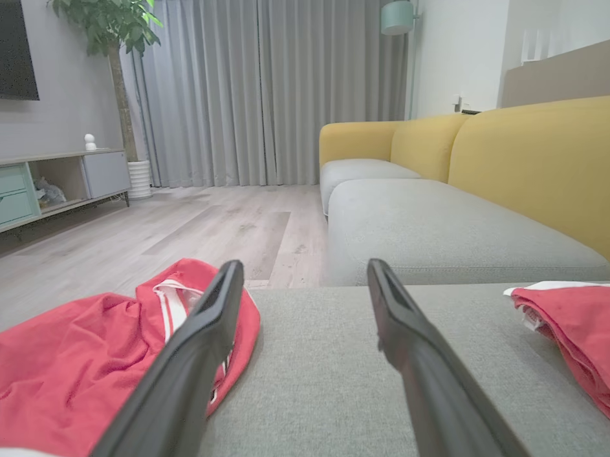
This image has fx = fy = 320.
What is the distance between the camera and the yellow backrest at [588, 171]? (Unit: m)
About 0.775m
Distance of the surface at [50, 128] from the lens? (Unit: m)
About 2.350m
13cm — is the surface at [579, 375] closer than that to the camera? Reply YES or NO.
NO
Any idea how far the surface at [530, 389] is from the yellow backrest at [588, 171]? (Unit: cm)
About 79.3cm
